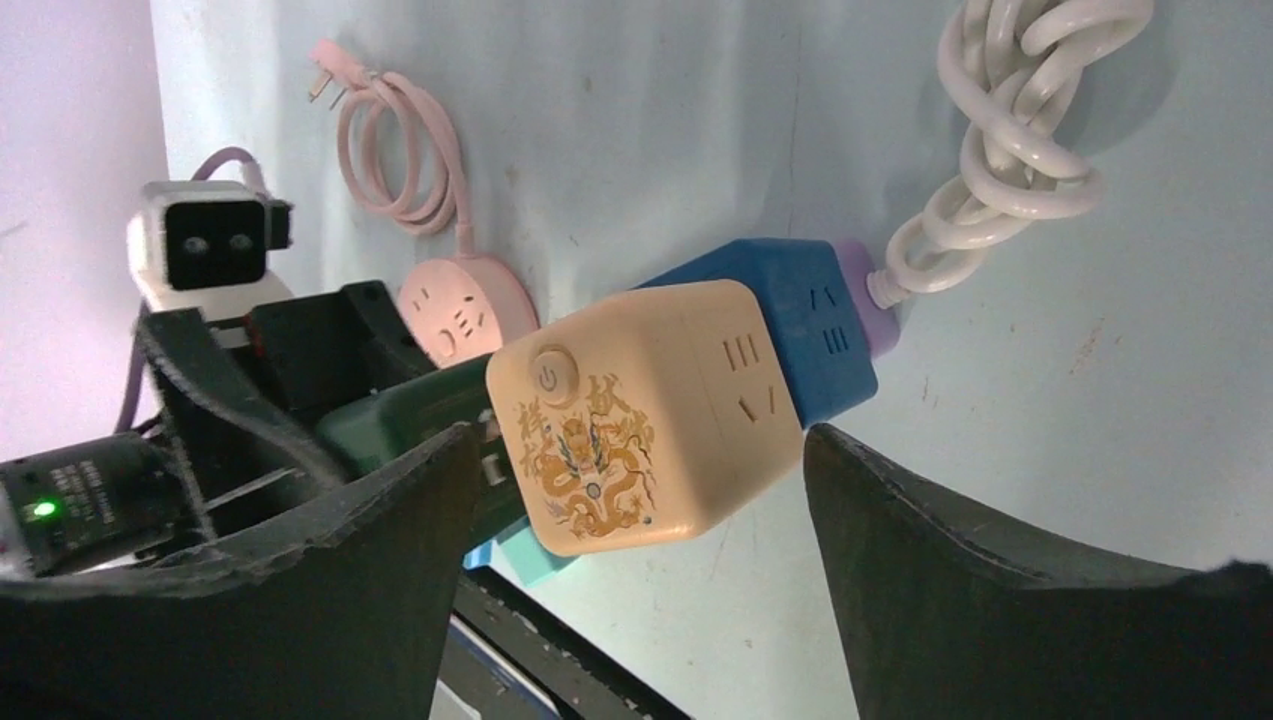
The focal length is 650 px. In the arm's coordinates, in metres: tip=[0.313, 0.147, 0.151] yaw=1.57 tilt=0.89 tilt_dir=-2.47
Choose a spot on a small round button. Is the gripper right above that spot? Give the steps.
Small round button: pixel (554, 371)
Where the gripper would land: (638, 438)
Gap right in the image ≈ -0.017 m
Gap up in the image ≈ 0.015 m
Image right, in the arm's axes = (cos(yaw), sin(yaw)) = (cos(1.57), sin(1.57)) = (0.001, 1.000)
Image up, in the arm's axes = (-sin(yaw), cos(yaw)) = (-1.000, 0.001)
Move = gap right × image right + gap up × image up = -0.017 × (0.001, 1.000) + 0.015 × (-1.000, 0.001) = (-0.015, -0.017) m
New position = tip + move = (0.313, 0.147) + (-0.015, -0.017) = (0.298, 0.130) m
Distance to move = √((-0.015)² + (-0.017)²) = 0.023 m
Lined up (within 0.02 m)? 0.023 ≥ 0.02, so no
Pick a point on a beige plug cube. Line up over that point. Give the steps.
Beige plug cube: pixel (638, 390)
Where the gripper would land: (638, 438)
Gap right in the image ≈ 0.006 m
Gap up in the image ≈ 0.013 m
Image right, in the arm's axes = (cos(yaw), sin(yaw)) = (cos(1.57), sin(1.57)) = (0.001, 1.000)
Image up, in the arm's axes = (-sin(yaw), cos(yaw)) = (-1.000, 0.001)
Move = gap right × image right + gap up × image up = 0.006 × (0.001, 1.000) + 0.013 × (-1.000, 0.001) = (-0.013, 0.006) m
New position = tip + move = (0.313, 0.147) + (-0.013, 0.006) = (0.300, 0.153) m
Distance to move = √((-0.013)² + 0.006²) = 0.014 m
Lined up before moving (within 0.02 m)? 0.014 < 0.02, so yes
